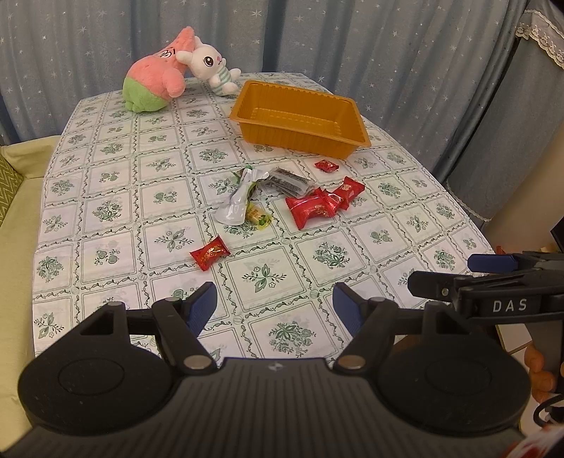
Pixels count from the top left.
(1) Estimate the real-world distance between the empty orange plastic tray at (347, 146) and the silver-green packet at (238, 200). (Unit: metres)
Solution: 0.251 m
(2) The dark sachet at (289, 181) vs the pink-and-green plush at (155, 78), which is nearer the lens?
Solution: The dark sachet
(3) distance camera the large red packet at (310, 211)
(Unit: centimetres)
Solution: 38.2 cm
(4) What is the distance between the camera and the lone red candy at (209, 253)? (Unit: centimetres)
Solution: 32.6 cm
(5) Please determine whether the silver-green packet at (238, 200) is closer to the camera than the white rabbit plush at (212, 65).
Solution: Yes
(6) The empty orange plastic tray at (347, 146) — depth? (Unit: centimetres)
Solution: 48.8 cm
